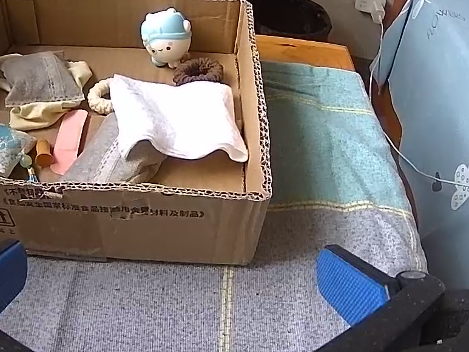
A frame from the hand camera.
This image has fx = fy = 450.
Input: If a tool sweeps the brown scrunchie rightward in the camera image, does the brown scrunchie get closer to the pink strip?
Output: no
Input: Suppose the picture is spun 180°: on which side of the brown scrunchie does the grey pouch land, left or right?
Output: right
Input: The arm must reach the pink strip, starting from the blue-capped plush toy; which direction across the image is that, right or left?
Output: left
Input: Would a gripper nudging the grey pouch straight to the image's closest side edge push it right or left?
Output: left
